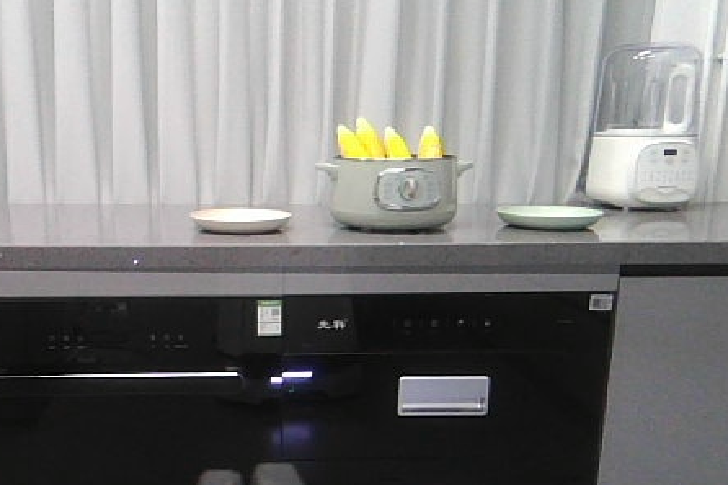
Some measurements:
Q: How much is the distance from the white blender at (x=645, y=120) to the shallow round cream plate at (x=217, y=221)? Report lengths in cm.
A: roughly 106.8 centimetres
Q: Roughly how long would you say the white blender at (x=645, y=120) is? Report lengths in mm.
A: Probably 363 millimetres.
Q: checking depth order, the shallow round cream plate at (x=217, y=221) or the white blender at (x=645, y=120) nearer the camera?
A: The nearer one is the shallow round cream plate.
